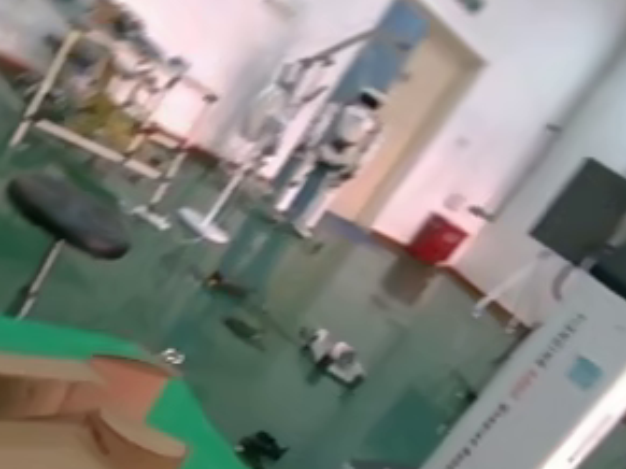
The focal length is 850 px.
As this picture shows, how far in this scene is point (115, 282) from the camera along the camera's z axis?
3513 millimetres

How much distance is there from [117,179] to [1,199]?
4.167 ft

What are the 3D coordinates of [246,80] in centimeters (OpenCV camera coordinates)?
(-50.7, -113.5, 634.6)

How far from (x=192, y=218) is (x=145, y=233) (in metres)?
0.73

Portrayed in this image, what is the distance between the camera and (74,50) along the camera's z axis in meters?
4.80

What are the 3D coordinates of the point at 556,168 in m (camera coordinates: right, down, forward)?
(2.125, -0.567, 7.843)

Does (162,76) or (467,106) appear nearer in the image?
(162,76)

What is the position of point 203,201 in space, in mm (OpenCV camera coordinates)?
(-734, -219, 5596)

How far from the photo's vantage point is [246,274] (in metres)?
4.83

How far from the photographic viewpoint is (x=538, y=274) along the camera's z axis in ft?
24.66

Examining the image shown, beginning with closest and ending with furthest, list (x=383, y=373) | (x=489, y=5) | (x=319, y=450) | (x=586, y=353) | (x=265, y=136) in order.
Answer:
(x=586, y=353) → (x=319, y=450) → (x=383, y=373) → (x=265, y=136) → (x=489, y=5)

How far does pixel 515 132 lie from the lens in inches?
315.16

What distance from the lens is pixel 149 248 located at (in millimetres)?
4198

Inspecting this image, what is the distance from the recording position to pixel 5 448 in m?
0.30

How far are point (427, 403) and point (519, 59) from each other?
398.2 cm

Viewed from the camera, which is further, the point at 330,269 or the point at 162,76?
the point at 330,269

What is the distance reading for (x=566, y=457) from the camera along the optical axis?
2406mm

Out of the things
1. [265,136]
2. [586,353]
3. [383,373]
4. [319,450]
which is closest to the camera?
[586,353]

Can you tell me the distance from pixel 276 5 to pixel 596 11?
3.23 metres

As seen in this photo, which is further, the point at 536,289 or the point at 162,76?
the point at 536,289

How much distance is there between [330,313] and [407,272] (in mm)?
2941

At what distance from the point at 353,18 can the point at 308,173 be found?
1.22 meters

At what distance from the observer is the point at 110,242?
1.92 metres
